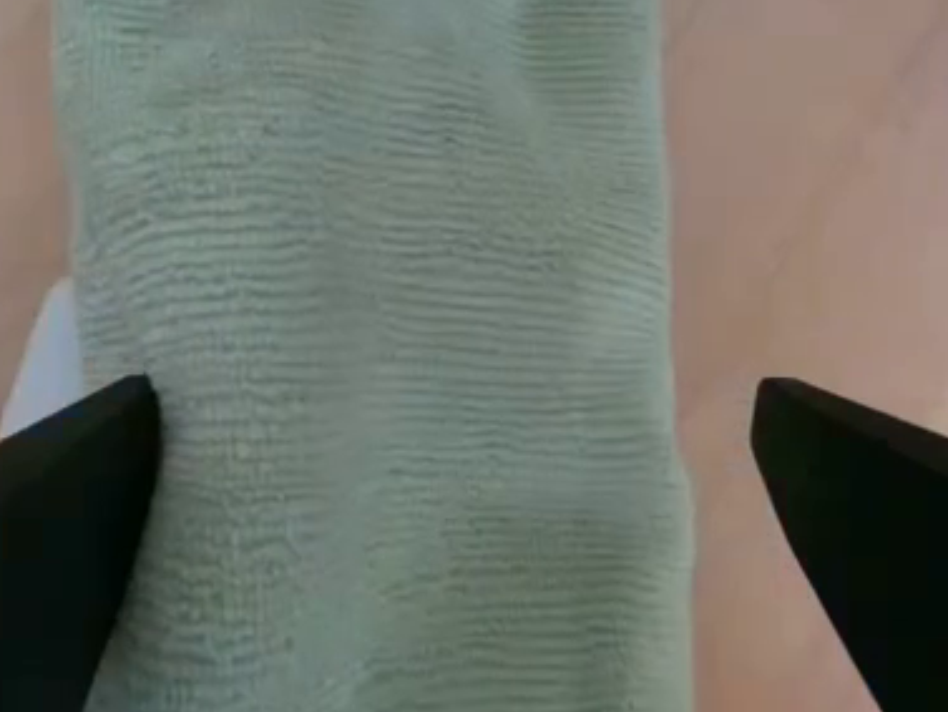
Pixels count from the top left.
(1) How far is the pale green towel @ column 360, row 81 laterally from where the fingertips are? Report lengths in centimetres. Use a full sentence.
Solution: The left-right offset of the pale green towel with respect to the end effector is 1.0cm to the left.
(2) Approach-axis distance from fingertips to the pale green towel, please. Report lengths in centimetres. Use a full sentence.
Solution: Along where the gripper points, the separation between its tips and the pale green towel is 3.2cm.
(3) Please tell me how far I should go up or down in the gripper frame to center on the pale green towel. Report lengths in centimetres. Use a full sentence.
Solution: In the end effector frame, the vertical misalignment between the approach axis and the pale green towel is 4.1cm up.
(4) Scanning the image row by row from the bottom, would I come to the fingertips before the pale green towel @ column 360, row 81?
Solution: Yes.
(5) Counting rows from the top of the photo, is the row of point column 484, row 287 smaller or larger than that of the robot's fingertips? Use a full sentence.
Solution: The row number is smaller for point column 484, row 287.
